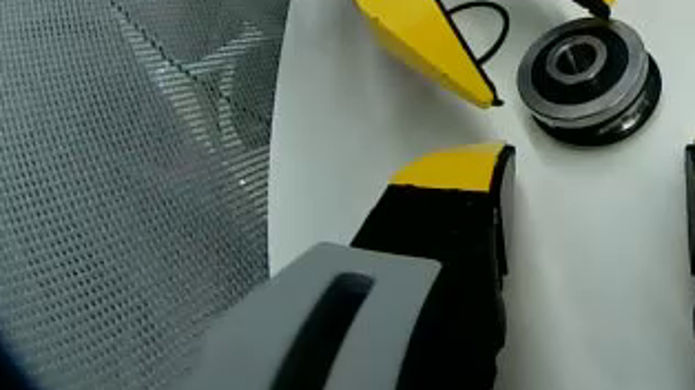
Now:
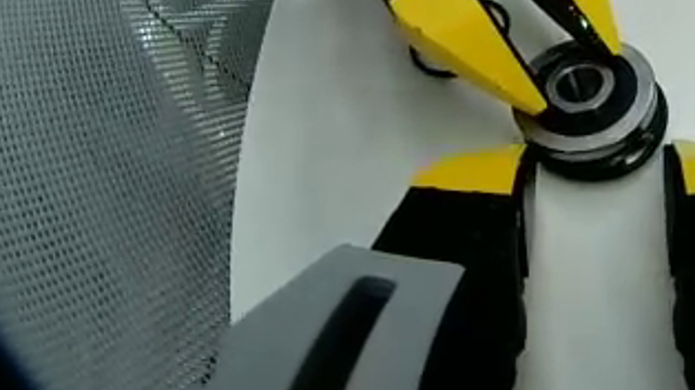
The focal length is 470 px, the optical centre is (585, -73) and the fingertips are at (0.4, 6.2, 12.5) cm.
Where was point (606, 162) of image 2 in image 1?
[602, 127]
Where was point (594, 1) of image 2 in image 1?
out of view
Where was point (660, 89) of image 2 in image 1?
[651, 57]
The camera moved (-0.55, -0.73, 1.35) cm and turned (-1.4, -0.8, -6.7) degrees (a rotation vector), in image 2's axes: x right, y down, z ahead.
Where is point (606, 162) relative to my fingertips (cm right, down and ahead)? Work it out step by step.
Match in image 1: (602, 127)
Lens distortion: too large to triangulate
Depth by eye: about 11.3 cm
Right of the camera: about 0.5 cm
Down from the camera: about 6.2 cm
Offset = (right, down, depth) - fingertips = (0.5, 6.2, 11.3) - (0.4, 6.2, 12.5) = (0.1, 0.0, -1.2) cm
Would the fingertips close on that exact spot? yes
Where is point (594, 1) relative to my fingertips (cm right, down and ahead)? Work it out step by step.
Match in image 1: out of view, so can't triangulate
Depth by eye: about 13.1 cm
Right of the camera = (x - centre x) * depth / focal length = (594 - 585) * 13.1 / 470 = 0.3 cm
Down from the camera = (y - centre y) * depth / focal length = (1 - (-73)) * 13.1 / 470 = 2.1 cm
Offset = (right, down, depth) - fingertips = (0.3, 2.1, 13.1) - (0.4, 6.2, 12.5) = (-0.1, -4.1, 0.6) cm
Would the fingertips close on that exact spot? no
